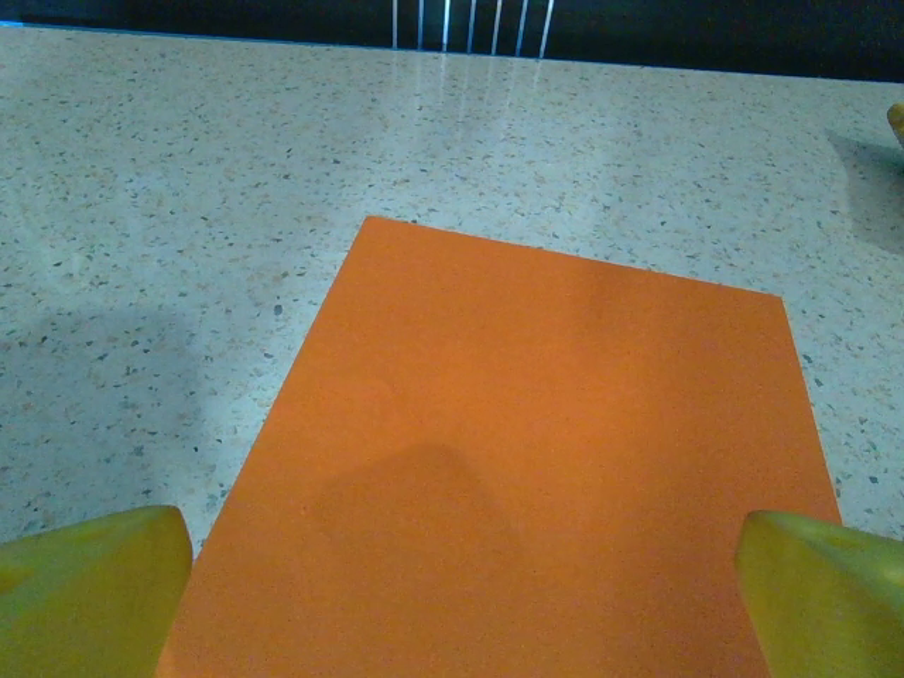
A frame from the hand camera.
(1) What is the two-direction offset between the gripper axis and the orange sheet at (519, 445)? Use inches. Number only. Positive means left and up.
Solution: -0.8, -1.6
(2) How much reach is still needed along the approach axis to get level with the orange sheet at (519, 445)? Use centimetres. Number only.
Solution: 7.9
